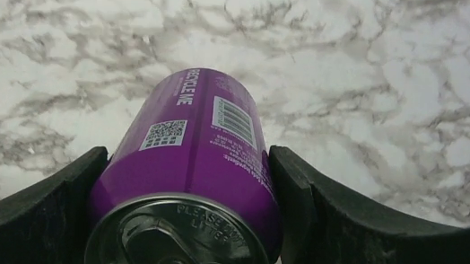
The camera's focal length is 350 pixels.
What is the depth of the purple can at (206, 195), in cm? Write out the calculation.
Real size ≈ 5.5 cm
Edges: (91, 195), (273, 195)
Apparent size = 273 - 91 = 182 px
Depth = focal length * real size / apparent size = 350 * 5.5 / 182 = 10.6 cm
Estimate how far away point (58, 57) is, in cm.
46.7
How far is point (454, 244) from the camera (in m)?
0.044
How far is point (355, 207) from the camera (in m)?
0.082
